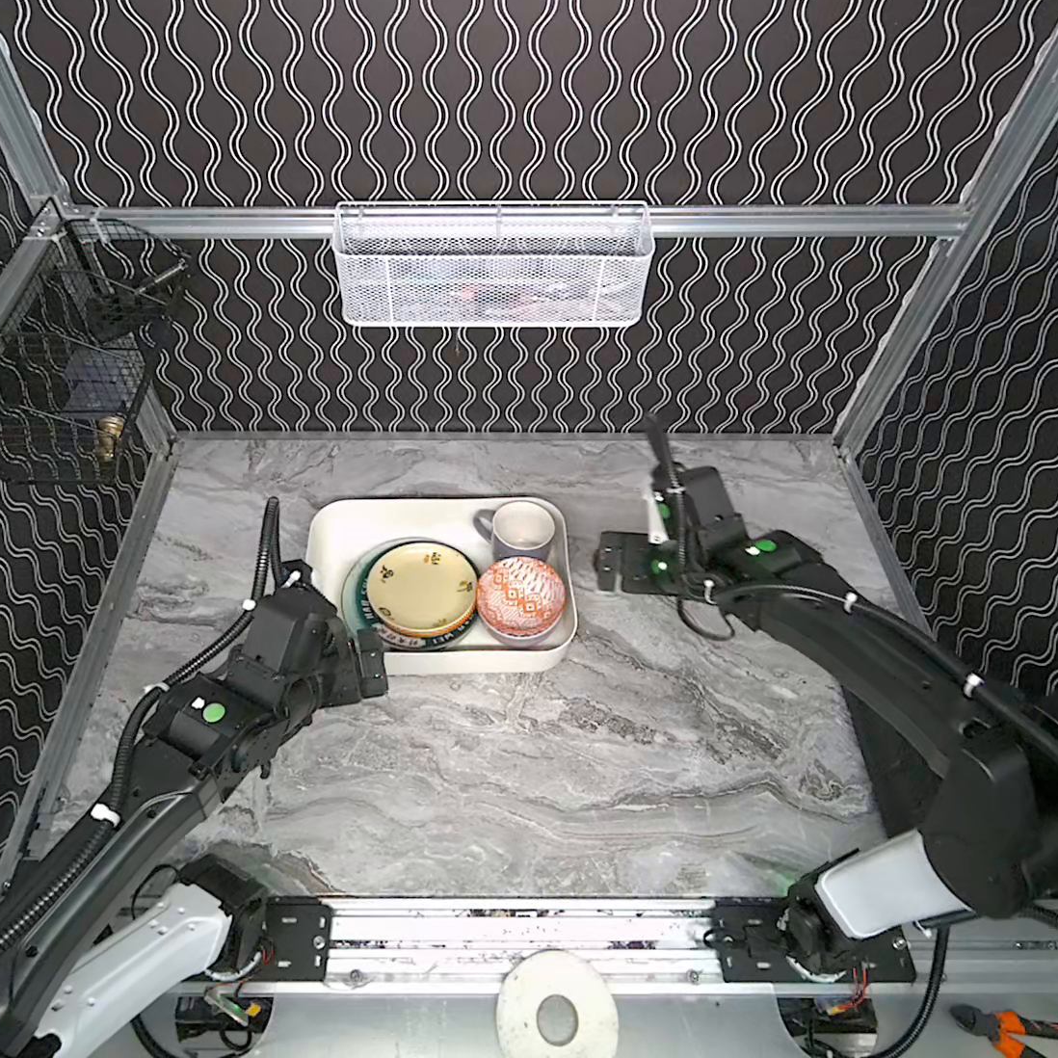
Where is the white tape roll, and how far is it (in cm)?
(529, 978), 73.4 cm
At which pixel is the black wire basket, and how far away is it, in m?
(54, 392), 0.956 m
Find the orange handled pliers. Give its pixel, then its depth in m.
(1009, 1030), 0.701 m
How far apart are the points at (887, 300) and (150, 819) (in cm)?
113.6
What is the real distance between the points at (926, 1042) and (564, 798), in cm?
40.4
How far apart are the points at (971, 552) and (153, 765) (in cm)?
100.5
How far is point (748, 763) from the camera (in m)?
0.884
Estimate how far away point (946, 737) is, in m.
0.460
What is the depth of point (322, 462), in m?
1.193
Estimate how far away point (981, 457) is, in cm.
93.1
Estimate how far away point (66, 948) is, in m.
0.436
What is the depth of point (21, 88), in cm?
83.6
